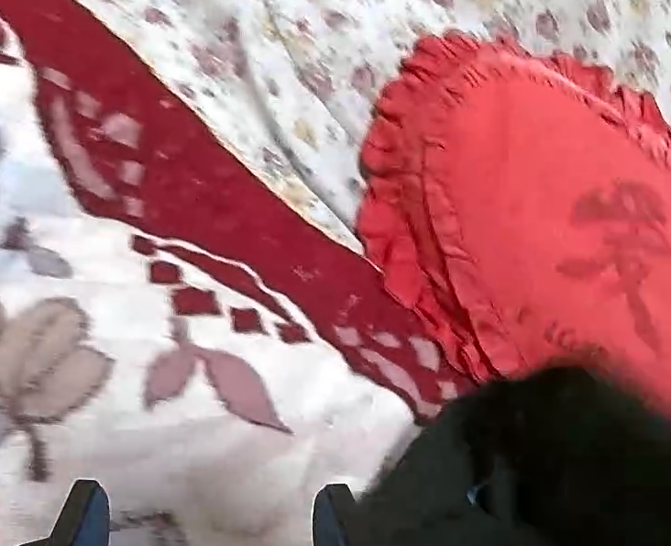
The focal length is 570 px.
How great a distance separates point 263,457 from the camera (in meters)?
0.249

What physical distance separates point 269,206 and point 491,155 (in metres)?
0.172

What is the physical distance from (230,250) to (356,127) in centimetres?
19.3

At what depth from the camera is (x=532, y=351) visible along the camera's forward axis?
0.380 m

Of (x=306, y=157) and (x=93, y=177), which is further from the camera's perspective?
(x=306, y=157)

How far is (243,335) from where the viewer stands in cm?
30.8

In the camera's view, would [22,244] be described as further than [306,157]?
No

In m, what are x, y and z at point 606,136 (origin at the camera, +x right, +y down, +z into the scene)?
(0.232, -0.120, 0.429)

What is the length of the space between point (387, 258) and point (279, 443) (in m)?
0.204

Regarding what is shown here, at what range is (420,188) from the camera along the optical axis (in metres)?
0.417

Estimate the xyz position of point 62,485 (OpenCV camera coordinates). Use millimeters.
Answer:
(-106, 83, 191)

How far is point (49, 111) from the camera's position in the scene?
0.303 meters

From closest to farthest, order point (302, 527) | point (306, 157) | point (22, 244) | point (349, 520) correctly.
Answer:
point (349, 520)
point (302, 527)
point (22, 244)
point (306, 157)

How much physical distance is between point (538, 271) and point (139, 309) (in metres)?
0.267

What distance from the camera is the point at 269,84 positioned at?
48.4 centimetres

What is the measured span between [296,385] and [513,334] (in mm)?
173

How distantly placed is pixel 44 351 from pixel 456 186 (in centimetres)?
29.6

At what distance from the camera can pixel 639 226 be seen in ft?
1.324

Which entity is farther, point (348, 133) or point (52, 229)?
point (348, 133)

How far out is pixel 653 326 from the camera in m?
0.391

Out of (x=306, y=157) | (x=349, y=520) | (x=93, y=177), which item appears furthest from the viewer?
(x=306, y=157)

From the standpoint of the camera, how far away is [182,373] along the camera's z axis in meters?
0.267

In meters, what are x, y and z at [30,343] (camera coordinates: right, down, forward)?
(-0.144, 0.031, 0.239)
